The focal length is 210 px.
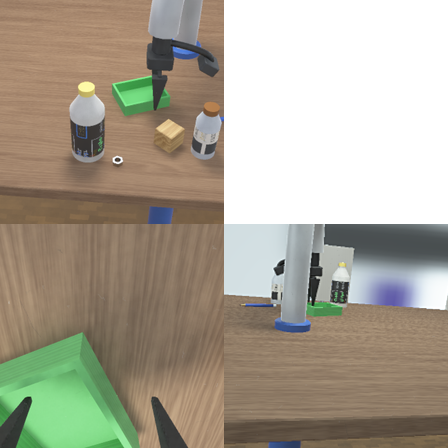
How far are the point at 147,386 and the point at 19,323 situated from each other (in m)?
0.100

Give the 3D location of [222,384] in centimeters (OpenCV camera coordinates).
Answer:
(8.4, 3.7, 16.0)

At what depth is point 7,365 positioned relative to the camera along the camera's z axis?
13.3 cm

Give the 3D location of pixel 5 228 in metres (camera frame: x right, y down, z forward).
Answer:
(-0.052, -0.053, 0.100)

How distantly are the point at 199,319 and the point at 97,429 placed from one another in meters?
0.119

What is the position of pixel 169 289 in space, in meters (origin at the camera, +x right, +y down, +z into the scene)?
(0.033, -0.027, 0.121)

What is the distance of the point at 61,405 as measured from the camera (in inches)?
6.18

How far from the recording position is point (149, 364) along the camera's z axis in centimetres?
14.7

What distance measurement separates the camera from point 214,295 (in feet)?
0.408

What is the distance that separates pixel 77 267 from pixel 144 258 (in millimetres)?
36

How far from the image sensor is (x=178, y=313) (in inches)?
5.06

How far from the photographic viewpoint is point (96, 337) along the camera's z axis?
13.4 cm

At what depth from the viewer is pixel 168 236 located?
10.7 centimetres

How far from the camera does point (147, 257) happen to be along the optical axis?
111 millimetres

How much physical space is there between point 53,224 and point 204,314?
0.328 ft

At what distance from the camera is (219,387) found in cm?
16.2
